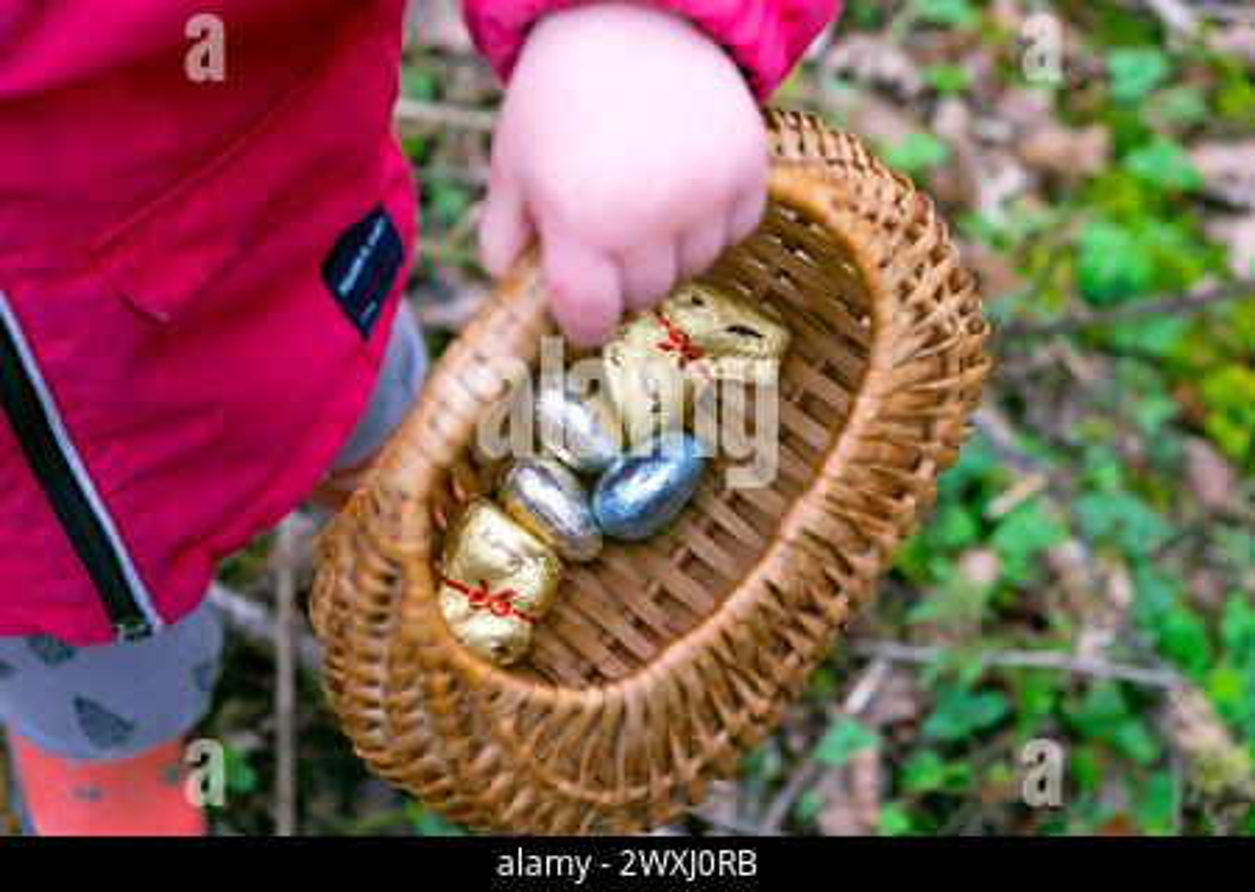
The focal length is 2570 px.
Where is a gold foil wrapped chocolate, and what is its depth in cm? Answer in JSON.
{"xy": [687, 355], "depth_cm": 72.0}
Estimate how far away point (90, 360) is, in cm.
61.2
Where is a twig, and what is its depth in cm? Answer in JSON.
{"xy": [1024, 662], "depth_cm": 85.9}
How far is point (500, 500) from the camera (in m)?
0.724
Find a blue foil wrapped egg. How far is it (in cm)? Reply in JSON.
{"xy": [648, 486], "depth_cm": 71.1}
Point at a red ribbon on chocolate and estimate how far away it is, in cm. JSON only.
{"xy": [492, 600], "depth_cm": 69.8}
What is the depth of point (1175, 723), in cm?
85.0
